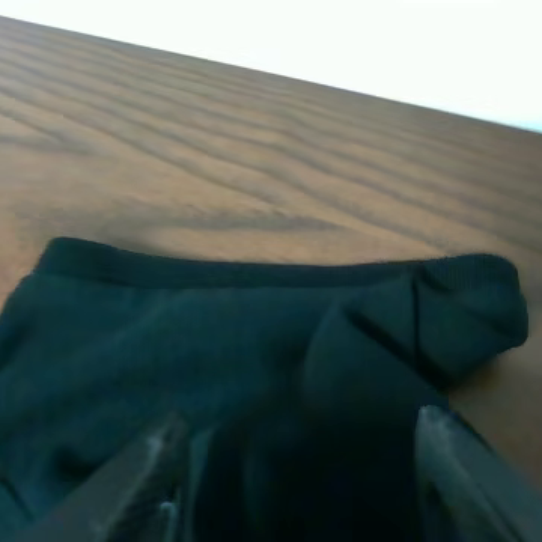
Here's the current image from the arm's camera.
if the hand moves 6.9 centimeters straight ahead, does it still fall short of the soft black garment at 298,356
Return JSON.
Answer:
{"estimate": false}
